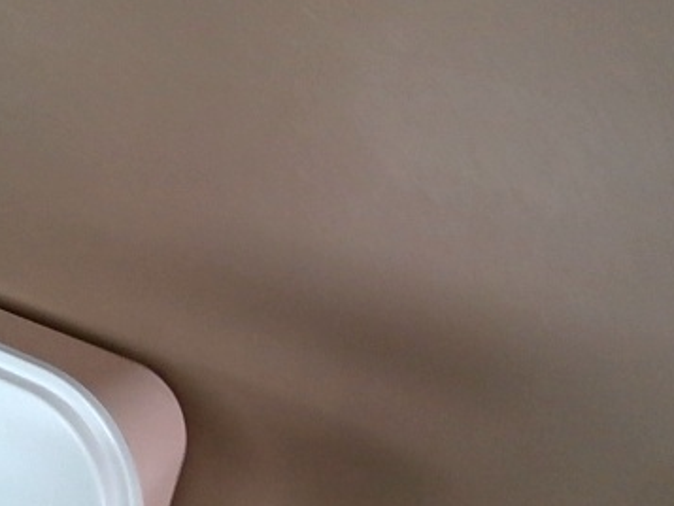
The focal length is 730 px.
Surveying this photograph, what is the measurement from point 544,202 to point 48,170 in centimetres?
29.0

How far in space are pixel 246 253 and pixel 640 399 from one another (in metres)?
0.230

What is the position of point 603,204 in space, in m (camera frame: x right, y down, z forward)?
(0.138, -0.024, 0.398)

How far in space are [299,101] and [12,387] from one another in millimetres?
226

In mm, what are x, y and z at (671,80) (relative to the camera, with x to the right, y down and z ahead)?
(168, -87, 392)

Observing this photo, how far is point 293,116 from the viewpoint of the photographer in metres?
0.418

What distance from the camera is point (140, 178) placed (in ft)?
1.414

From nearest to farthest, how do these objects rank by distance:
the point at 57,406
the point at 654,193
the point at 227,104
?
the point at 57,406 < the point at 654,193 < the point at 227,104

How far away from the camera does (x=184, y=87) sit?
0.425 metres

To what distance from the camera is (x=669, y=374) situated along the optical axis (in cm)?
39.7

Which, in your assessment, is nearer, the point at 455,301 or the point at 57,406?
the point at 57,406

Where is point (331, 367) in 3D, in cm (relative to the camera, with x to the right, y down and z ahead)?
(-0.4, 6.6, 42.1)

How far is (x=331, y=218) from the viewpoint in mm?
418

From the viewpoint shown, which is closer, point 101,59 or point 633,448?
point 633,448

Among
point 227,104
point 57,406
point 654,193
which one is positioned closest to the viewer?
point 57,406

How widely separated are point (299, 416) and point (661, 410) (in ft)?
0.644

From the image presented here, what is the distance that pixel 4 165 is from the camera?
44.1 centimetres

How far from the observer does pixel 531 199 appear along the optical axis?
40.3 cm

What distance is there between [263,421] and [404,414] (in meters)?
0.083

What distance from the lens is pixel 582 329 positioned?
15.84 inches

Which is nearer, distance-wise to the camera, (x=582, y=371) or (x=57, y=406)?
(x=57, y=406)

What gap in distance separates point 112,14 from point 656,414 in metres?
0.378

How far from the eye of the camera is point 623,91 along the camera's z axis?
0.395 m
